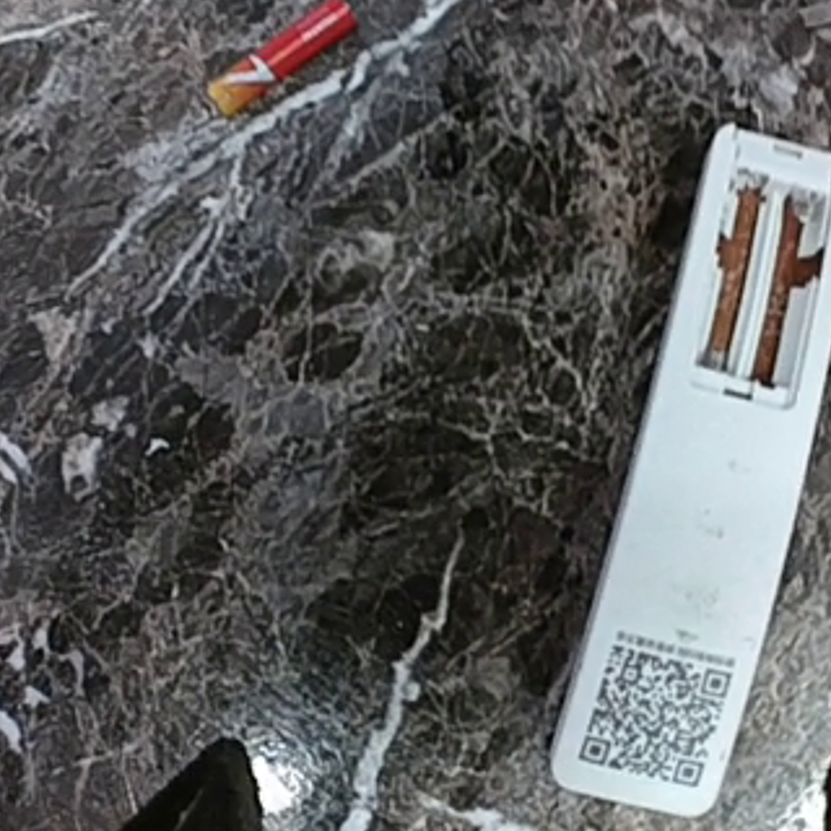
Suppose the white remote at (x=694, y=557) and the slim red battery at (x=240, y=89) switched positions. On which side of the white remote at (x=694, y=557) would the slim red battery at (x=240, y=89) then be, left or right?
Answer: Right
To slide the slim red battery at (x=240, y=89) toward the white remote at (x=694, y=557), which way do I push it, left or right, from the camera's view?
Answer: Right
